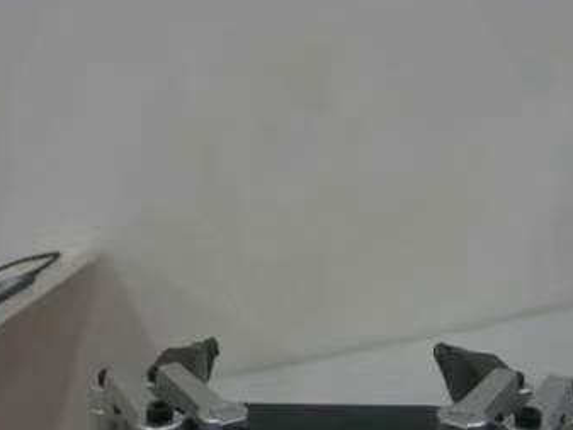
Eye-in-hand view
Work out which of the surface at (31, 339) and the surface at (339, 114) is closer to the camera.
Looks like the surface at (339, 114).
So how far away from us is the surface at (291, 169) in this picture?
Roughly 665 mm.
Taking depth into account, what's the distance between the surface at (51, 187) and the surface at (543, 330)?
About 611 mm apart.
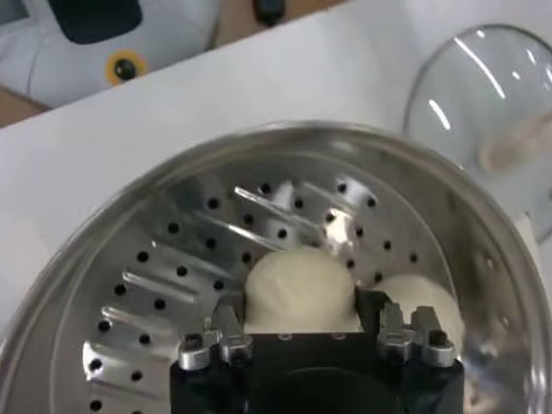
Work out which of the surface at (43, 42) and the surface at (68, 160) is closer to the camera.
Looks like the surface at (68, 160).
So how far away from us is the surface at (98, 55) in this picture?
Roughly 808 mm.
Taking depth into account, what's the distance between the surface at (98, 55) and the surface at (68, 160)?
About 575 mm apart.
